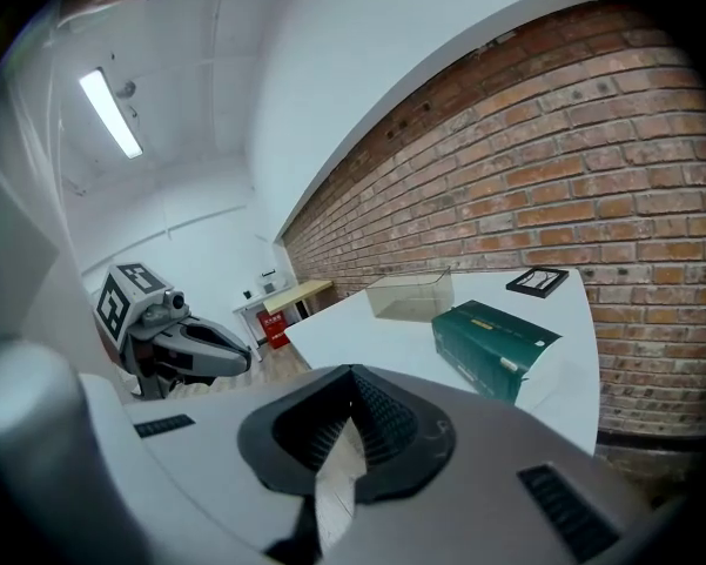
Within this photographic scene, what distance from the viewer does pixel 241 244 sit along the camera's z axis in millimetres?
2368

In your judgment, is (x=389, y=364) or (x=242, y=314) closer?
(x=389, y=364)

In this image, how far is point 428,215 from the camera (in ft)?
2.114

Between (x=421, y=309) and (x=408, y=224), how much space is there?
476 millimetres

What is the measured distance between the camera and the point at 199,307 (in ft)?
6.690

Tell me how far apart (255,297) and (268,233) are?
98.8cm

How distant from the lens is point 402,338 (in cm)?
36.5

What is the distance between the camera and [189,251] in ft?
6.469

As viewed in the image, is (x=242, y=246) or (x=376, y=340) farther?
(x=242, y=246)

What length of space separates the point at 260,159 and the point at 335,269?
1672 millimetres

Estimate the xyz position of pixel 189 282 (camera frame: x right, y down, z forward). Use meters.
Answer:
(-2.284, 0.000, 1.974)

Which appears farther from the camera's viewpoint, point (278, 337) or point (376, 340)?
point (278, 337)

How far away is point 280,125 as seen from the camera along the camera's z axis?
1057 mm

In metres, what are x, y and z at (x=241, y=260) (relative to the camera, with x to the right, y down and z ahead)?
(-1.649, -0.331, 2.370)

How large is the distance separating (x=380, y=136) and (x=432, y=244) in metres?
0.534

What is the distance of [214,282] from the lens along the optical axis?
216.3 cm

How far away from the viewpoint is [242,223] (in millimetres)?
2367

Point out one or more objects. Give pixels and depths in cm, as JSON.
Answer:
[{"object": "packet", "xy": [492, 345], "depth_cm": 14.5}]
